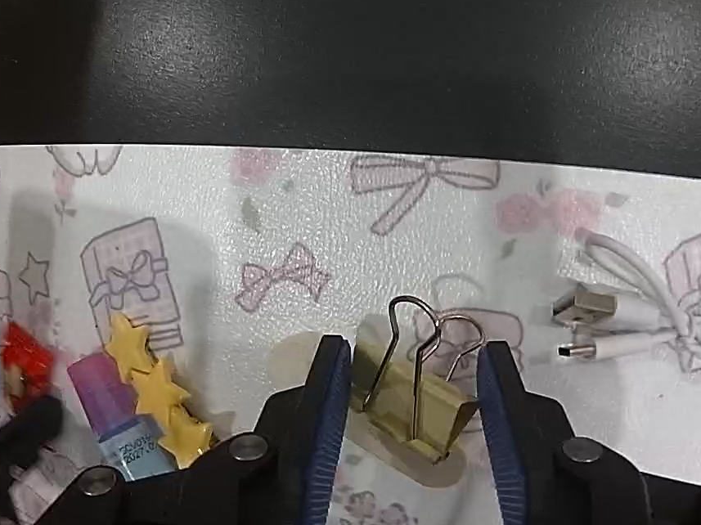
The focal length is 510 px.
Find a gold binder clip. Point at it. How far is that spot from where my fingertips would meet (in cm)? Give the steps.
Where the fingertips would meet: at (413, 365), depth ≈ 12.9 cm
Gold binder clip: at (413, 406), depth ≈ 13.3 cm
Ahead = object depth - fingertip depth = 13.3 - 12.9 = 0.4 cm
Right of the fingertips ≈ 0.0 cm
Down from the fingertips ≈ 1.3 cm
Straight-line distance = sqrt(ahead^2 + right^2 + down^2) = sqrt(0.4^2 + 0.0^2 + 1.3^2) = 1.4 cm
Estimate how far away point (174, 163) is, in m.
0.146
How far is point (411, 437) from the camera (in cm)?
13.1
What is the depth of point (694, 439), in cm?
13.3
